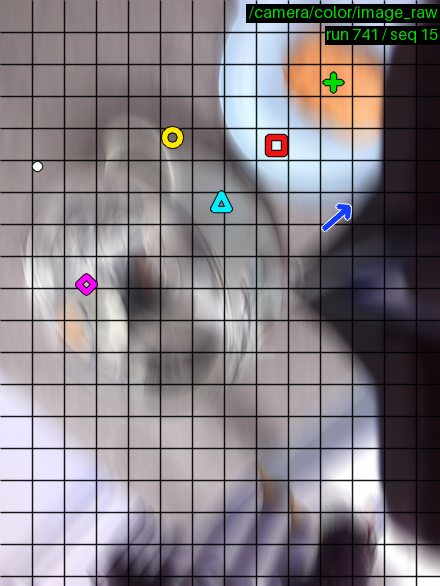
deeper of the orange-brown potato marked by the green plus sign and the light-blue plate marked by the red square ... The light-blue plate
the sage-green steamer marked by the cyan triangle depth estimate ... 0.36 metres
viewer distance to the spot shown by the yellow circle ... 0.45 metres
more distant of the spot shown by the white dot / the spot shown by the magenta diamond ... The spot shown by the white dot
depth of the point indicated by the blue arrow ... 0.39 metres
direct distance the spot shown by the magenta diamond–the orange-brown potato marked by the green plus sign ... 0.25 metres
